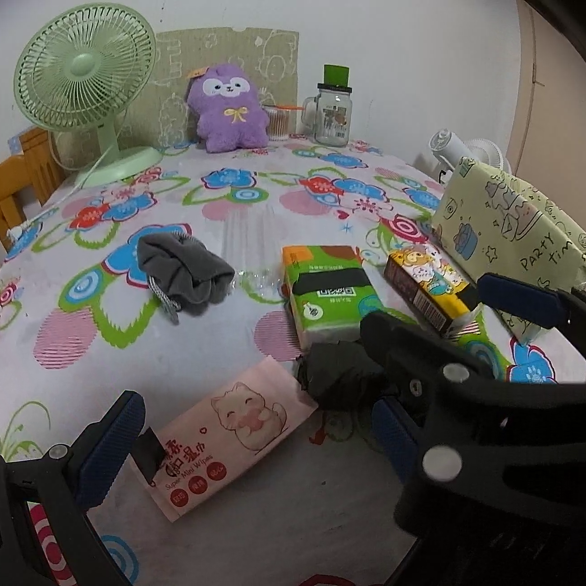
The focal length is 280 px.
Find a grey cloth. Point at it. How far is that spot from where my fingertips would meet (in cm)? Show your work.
Where the fingertips would meet: pixel (256, 387), depth: about 13.1 cm
Grey cloth: pixel (189, 275), depth: about 15.7 cm
Ahead = object depth - fingertip depth = 15.7 - 13.1 = 2.6 cm
Right of the fingertips: about -3.8 cm
Down from the fingertips: about -5.8 cm
Total distance = sqrt(ahead^2 + right^2 + down^2) = sqrt(2.6^2 + (-3.8)^2 + (-5.8)^2) = 7.4 cm
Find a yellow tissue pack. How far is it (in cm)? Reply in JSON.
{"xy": [482, 214], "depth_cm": 16.7}
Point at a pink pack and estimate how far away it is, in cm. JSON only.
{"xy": [230, 430], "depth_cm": 11.8}
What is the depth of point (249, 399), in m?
0.129
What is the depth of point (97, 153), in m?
0.461
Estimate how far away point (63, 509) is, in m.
0.043
